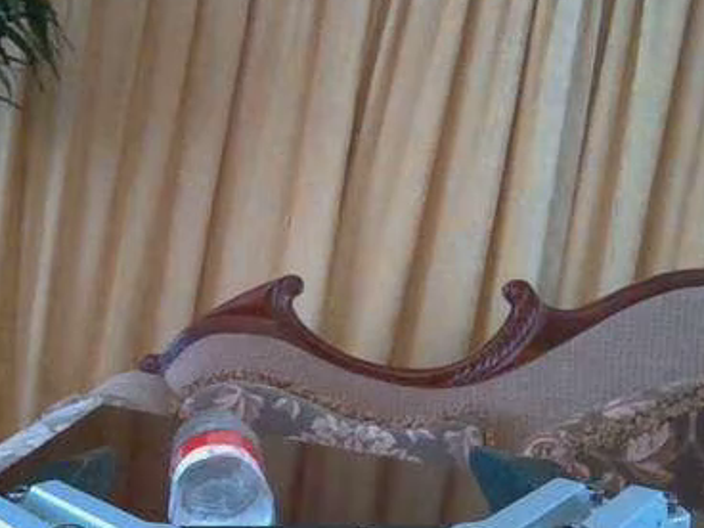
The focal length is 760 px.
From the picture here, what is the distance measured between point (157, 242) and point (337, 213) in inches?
23.28

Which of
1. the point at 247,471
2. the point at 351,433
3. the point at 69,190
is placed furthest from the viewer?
the point at 69,190

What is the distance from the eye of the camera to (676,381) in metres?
1.76

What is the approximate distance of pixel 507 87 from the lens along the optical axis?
239.0 centimetres

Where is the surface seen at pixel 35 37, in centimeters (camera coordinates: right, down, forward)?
(-86.0, -61.8, 197.2)

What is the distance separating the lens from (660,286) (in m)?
1.91

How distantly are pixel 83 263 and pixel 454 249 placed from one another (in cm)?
119.3

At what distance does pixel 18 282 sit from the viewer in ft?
7.81

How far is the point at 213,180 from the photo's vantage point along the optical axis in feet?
7.83

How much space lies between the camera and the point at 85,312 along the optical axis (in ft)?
7.87

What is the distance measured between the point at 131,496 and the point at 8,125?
2.16 meters

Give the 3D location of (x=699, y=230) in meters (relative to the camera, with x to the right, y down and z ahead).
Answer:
(1.054, -0.100, 2.460)

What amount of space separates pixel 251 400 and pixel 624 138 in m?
1.50

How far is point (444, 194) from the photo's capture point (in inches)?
95.35

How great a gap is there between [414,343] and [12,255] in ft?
4.39

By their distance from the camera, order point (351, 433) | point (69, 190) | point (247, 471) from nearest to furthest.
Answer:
point (247, 471), point (351, 433), point (69, 190)

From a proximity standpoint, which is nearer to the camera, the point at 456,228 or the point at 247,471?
the point at 247,471

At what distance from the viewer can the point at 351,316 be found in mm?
2430

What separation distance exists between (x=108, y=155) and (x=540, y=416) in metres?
1.52

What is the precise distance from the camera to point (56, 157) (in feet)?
7.72

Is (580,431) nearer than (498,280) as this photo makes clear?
Yes

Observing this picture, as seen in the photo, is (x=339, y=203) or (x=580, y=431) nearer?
(x=580, y=431)

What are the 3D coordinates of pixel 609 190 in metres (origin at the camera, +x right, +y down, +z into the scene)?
(0.784, -0.225, 2.447)
